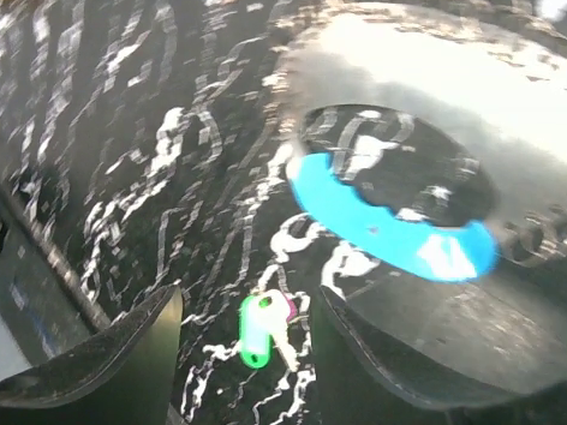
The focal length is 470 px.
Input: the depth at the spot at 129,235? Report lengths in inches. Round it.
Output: roughly 15 inches
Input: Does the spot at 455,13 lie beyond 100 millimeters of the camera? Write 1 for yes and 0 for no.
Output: 1
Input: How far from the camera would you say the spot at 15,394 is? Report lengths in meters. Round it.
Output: roughly 0.06 meters
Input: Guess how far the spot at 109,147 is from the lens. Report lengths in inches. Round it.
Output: roughly 16 inches
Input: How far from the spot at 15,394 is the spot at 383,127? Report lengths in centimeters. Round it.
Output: roughly 23 centimeters
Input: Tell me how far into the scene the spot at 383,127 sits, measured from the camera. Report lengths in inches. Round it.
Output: roughly 10 inches
